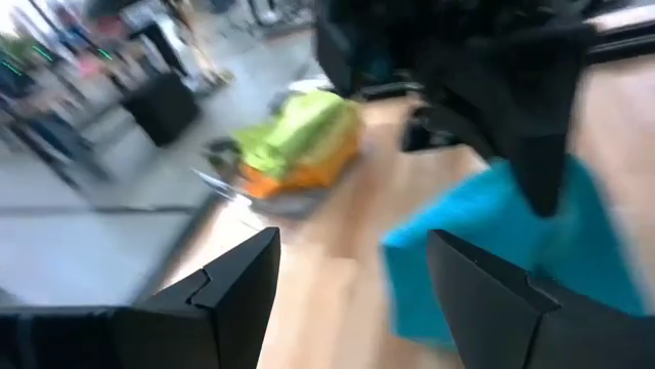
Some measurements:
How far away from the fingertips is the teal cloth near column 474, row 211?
About 61 millimeters

